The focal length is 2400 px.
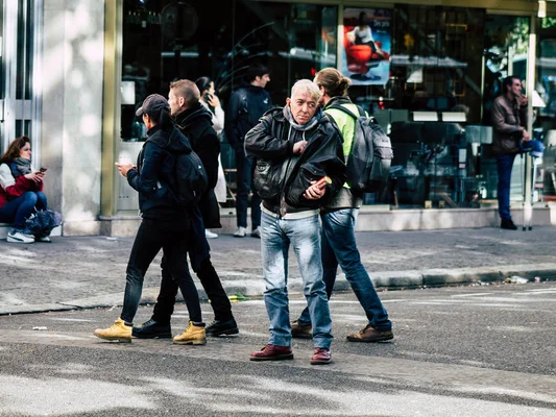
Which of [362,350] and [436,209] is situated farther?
[436,209]

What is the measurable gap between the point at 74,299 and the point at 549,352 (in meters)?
5.27

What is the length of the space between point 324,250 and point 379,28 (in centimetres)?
1493

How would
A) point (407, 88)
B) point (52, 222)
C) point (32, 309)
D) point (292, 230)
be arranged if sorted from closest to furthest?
point (292, 230), point (32, 309), point (52, 222), point (407, 88)

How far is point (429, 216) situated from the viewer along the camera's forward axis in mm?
32681

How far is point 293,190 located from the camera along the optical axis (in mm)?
15146

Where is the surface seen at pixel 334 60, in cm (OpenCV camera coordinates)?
(74, -195, 3161)

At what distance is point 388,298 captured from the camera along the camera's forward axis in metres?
21.9

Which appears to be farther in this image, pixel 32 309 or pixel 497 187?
pixel 497 187

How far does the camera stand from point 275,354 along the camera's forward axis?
606 inches

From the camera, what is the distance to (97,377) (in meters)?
14.0

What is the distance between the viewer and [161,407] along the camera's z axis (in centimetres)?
1269

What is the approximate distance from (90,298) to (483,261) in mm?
7148

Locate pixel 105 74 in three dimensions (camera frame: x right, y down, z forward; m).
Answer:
(-2.02, -1.57, 28.17)

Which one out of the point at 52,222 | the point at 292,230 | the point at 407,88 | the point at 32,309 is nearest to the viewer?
the point at 292,230

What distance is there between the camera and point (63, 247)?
2588 centimetres

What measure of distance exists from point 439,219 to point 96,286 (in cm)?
1195

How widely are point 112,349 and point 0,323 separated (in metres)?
2.73

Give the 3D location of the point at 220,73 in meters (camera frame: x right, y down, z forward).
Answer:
(-0.72, -1.69, 30.00)

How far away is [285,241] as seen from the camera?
15.7m

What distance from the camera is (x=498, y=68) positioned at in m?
34.0

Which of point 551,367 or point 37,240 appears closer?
point 551,367

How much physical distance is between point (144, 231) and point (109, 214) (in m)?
12.1
